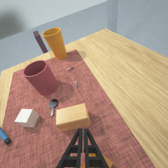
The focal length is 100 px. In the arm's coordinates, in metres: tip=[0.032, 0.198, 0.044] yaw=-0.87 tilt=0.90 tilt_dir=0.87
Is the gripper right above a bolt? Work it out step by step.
Bolt: pixel (76, 83)
Spot straight below the gripper: (92, 146)
Offset right in the image ≈ -0.042 m
Offset up in the image ≈ 0.161 m
Image right, in the arm's axes = (cos(yaw), sin(yaw)) = (cos(-0.87), sin(-0.87)) = (0.645, -0.764)
Image up, in the arm's axes = (-sin(yaw), cos(yaw)) = (0.764, 0.645)
Move = offset right × image right + offset up × image up = -0.042 × (0.645, -0.764) + 0.161 × (0.764, 0.645) = (0.096, 0.136) m
New position = tip + move = (0.032, 0.198) + (0.096, 0.136) = (0.128, 0.334) m
Length of the move = √(0.096² + 0.136²) = 0.166 m
Lined up (within 0.02 m)? 0.166 ≥ 0.02, so no
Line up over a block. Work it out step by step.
Block: pixel (72, 117)
Spot straight below the gripper: (92, 146)
Offset right in the image ≈ -0.032 m
Offset up in the image ≈ 0.040 m
Image right, in the arm's axes = (cos(yaw), sin(yaw)) = (cos(-0.87), sin(-0.87)) = (0.645, -0.764)
Image up, in the arm's axes = (-sin(yaw), cos(yaw)) = (0.764, 0.645)
Move = offset right × image right + offset up × image up = -0.032 × (0.645, -0.764) + 0.040 × (0.764, 0.645) = (0.010, 0.050) m
New position = tip + move = (0.032, 0.198) + (0.010, 0.050) = (0.042, 0.248) m
Length of the move = √(0.010² + 0.050²) = 0.051 m
Lined up before the move (within 0.02 m)? 0.051 ≥ 0.02, so no
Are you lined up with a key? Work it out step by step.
Key: pixel (52, 105)
Spot straight below the gripper: (92, 146)
Offset right in the image ≈ -0.099 m
Offset up in the image ≈ 0.093 m
Image right, in the arm's axes = (cos(yaw), sin(yaw)) = (cos(-0.87), sin(-0.87)) = (0.645, -0.764)
Image up, in the arm's axes = (-sin(yaw), cos(yaw)) = (0.764, 0.645)
Move = offset right × image right + offset up × image up = -0.099 × (0.645, -0.764) + 0.093 × (0.764, 0.645) = (0.007, 0.136) m
New position = tip + move = (0.032, 0.198) + (0.007, 0.136) = (0.039, 0.334) m
Length of the move = √(0.007² + 0.136²) = 0.136 m
Lined up (within 0.02 m)? 0.136 ≥ 0.02, so no
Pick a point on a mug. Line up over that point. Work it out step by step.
Mug: pixel (41, 79)
Spot straight below the gripper: (92, 146)
Offset right in the image ≈ -0.114 m
Offset up in the image ≈ 0.137 m
Image right, in the arm's axes = (cos(yaw), sin(yaw)) = (cos(-0.87), sin(-0.87)) = (0.645, -0.764)
Image up, in the arm's axes = (-sin(yaw), cos(yaw)) = (0.764, 0.645)
Move = offset right × image right + offset up × image up = -0.114 × (0.645, -0.764) + 0.137 × (0.764, 0.645) = (0.031, 0.175) m
New position = tip + move = (0.032, 0.198) + (0.031, 0.175) = (0.063, 0.373) m
Length of the move = √(0.031² + 0.175²) = 0.178 m
Lined up before the move (within 0.02 m)? 0.178 ≥ 0.02, so no
